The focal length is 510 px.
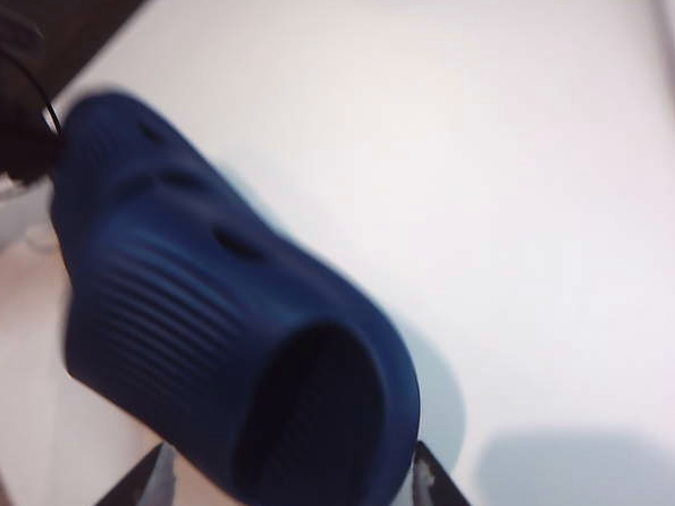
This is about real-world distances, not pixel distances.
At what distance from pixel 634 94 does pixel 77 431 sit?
438 mm

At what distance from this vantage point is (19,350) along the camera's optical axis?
453 millimetres

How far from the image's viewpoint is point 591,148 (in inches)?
12.42

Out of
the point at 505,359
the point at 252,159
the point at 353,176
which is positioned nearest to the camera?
the point at 505,359

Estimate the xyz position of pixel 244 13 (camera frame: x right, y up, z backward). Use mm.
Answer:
(-110, 285, -614)

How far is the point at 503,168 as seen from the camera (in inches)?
13.24

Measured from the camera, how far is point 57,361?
1.392 ft

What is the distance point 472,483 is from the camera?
0.25 m

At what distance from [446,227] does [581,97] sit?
0.12 m

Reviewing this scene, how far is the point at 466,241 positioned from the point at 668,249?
4.16 inches

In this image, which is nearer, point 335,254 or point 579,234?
point 579,234

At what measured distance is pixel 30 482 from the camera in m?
0.36

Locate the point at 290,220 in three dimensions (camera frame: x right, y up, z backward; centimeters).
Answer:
(-3.6, 2.5, -39.7)

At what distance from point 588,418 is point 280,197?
0.27 metres

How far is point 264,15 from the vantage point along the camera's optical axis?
23.19 inches

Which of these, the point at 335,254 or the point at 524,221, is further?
the point at 335,254

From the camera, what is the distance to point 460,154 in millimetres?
358

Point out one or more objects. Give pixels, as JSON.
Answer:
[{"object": "slipper", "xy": [224, 353]}]
